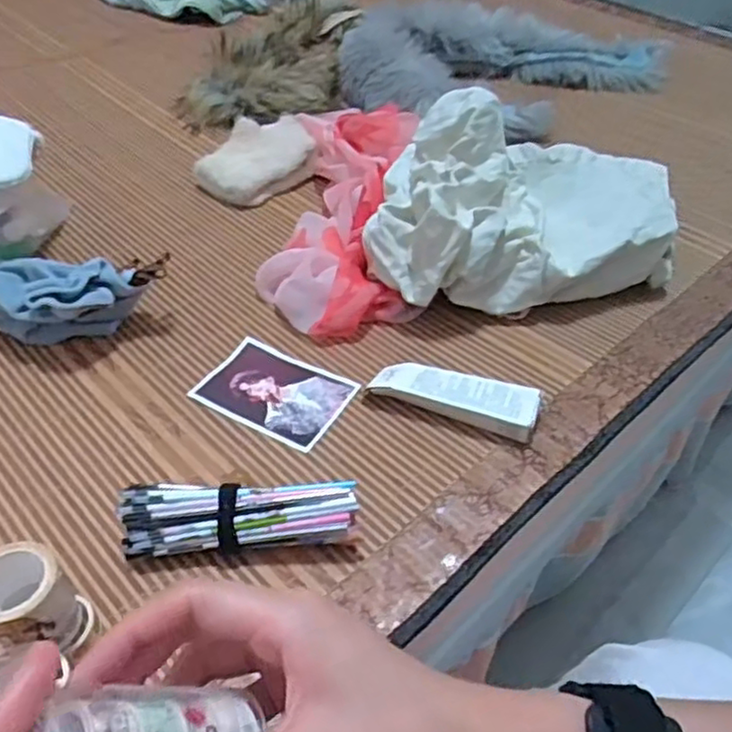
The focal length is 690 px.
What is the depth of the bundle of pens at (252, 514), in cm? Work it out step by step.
Endpoints: (118, 518), (359, 508)
True size: about 14.3 cm
Size in pixels = sqrt((359 - 118)^2 + (518 - 508)^2) = 241 px
Distance from the camera = focal length * true size / size in pixels = 690 * 14.3 / 241 = 40.9 cm
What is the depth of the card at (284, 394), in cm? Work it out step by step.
Endpoints: (187, 396), (360, 385)
True size: about 12.9 cm
Size in pixels = sqrt((360 - 187)^2 + (396 - 385)^2) = 173 px
Distance from the camera = focal length * true size / size in pixels = 690 * 12.9 / 173 = 51.5 cm
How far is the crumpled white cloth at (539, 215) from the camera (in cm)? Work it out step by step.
Endpoints: (364, 225), (677, 225)
True size: about 27.7 cm
Size in pixels = 677 - 364 = 313 px
Distance from the camera = focal length * true size / size in pixels = 690 * 27.7 / 313 = 61.1 cm
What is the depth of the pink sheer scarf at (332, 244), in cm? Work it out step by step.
Endpoints: (339, 111), (338, 339)
True size: about 21.9 cm
Size in pixels = sqrt((339 - 338)^2 + (339 - 111)^2) = 228 px
Distance from the camera = focal length * true size / size in pixels = 690 * 21.9 / 228 = 66.3 cm
